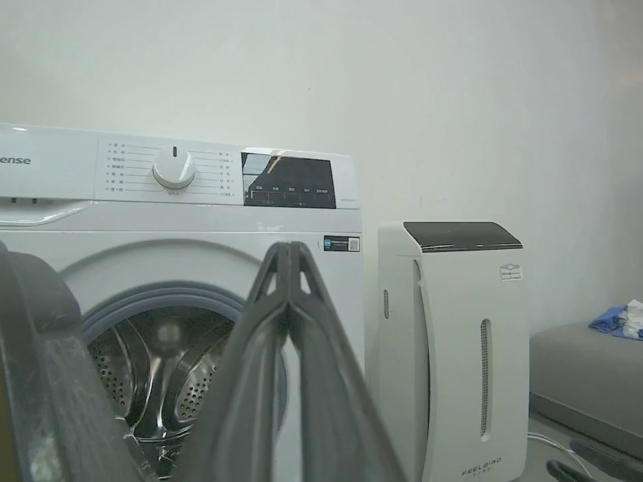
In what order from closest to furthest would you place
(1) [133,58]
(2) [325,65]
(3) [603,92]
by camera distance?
(1) [133,58] → (2) [325,65] → (3) [603,92]

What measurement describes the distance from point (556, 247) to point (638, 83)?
3.313ft

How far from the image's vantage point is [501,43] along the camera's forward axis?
1.27m

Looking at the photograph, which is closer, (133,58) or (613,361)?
(133,58)

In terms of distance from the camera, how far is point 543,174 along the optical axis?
4.486 feet

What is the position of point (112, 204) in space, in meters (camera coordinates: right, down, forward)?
(-0.266, -0.046, 0.392)

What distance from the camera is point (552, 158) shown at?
1.39 m

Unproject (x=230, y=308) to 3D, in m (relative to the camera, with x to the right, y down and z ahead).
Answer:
(-0.132, 0.098, 0.464)

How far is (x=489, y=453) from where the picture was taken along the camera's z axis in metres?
0.91

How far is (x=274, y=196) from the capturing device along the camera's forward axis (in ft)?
1.61

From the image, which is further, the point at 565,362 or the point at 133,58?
the point at 565,362

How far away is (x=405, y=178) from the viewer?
1.14m

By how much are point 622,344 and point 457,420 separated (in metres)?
0.69

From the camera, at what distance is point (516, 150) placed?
51.62 inches

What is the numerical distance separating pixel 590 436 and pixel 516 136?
108.8cm

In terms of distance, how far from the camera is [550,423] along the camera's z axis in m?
1.26

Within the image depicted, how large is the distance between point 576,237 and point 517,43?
83.7 cm

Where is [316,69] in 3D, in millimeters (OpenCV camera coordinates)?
(-19, -538, 1010)

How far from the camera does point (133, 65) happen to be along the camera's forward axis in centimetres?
81.3

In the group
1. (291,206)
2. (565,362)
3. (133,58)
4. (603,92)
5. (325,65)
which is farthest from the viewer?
(603,92)

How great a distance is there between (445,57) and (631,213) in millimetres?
1223

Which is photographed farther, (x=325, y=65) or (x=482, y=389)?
(x=325, y=65)
